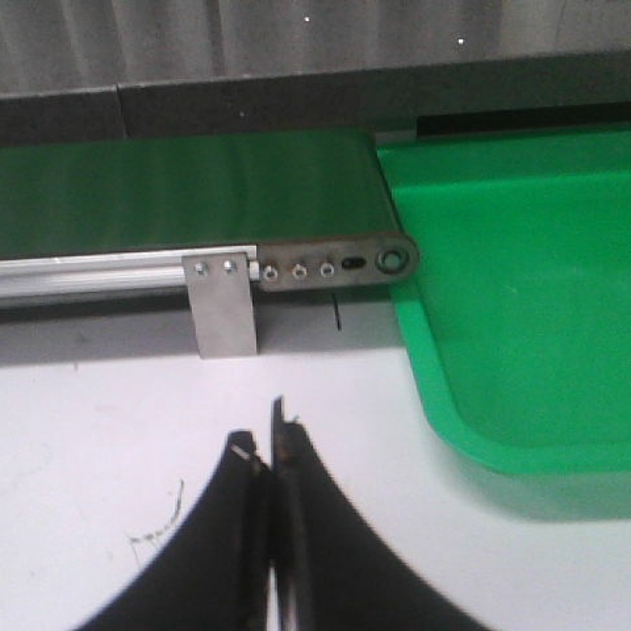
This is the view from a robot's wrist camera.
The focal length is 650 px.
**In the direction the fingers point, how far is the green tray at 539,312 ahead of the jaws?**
254 mm

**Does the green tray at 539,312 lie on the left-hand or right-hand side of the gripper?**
right

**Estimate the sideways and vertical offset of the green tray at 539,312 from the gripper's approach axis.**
159 mm to the right, 68 mm down

